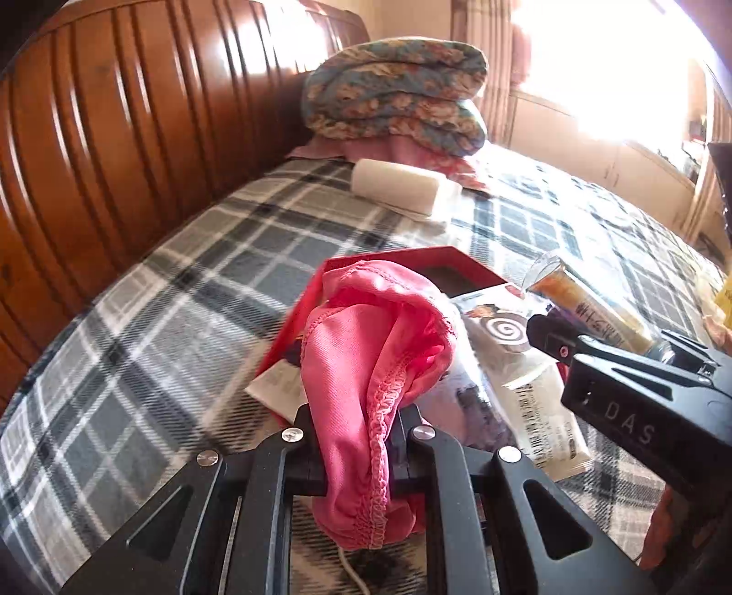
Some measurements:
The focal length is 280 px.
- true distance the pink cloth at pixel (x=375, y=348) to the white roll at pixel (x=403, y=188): 41.9 centimeters
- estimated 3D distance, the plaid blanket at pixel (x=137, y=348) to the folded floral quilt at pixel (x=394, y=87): 65.9 centimeters
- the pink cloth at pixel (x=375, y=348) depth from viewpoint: 9.7 centimeters
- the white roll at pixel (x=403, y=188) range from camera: 44.9 centimeters
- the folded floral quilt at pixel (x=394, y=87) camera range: 46.2 centimeters
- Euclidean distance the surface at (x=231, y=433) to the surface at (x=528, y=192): 78.5 centimeters
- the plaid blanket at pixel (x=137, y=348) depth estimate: 26.9 centimeters
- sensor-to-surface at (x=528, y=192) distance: 58.7 centimeters
